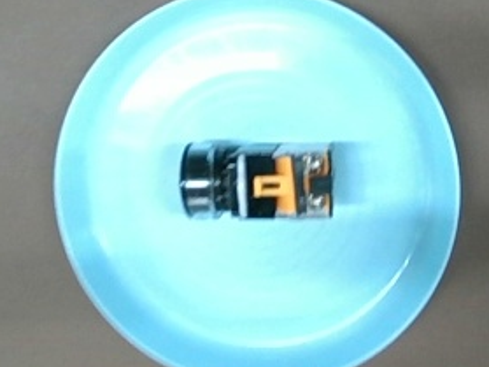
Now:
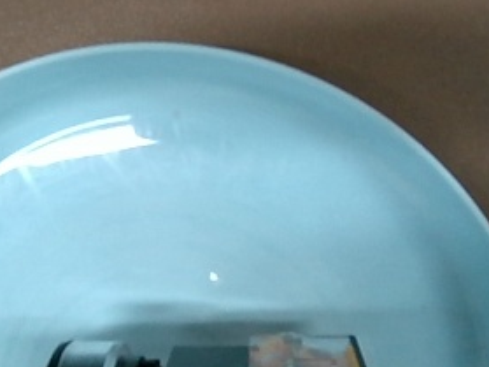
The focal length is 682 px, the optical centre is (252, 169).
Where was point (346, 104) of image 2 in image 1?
[353, 19]
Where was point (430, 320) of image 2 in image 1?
[399, 141]
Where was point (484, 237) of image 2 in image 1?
[426, 93]
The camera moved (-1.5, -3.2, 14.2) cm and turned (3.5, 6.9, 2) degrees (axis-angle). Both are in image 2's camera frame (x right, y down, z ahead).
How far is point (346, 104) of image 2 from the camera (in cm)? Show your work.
Match in image 1: (353, 19)
Lens distortion: small
With the camera's turn undone = (353, 19) rotated by (-3.5, -6.9, -2) degrees = (265, 62)
Parallax in x = 265 - 346 = -81 px
Pixels from centre = 265 - 252 = 13 px
Depth = (focal length * move right - pixels from centre * move ahead) / parallax = (682 * (-1.5) - 13 * 14.2) / (-81) = (-1023 - 184.6) / (-81) = -1207.6 / (-81) = 14.9 cm
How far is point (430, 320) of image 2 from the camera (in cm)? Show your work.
Match in image 1: (399, 141)
Lens distortion: small
With the camera's turn undone = (399, 141) rotated by (-3.5, -6.9, -2) degrees = (314, 179)
Parallax in y = 179 - 320 = -141 px
Pixels from centre = 179 - 169 = 10 px
Depth = (focal length * move down - pixels from centre * move ahead) / parallax = (682 * (-3.2) - 10 * 14.2) / (-141) = (-2182.4 - 142) / (-141) = -2324.4 / (-141) = 16.5 cm
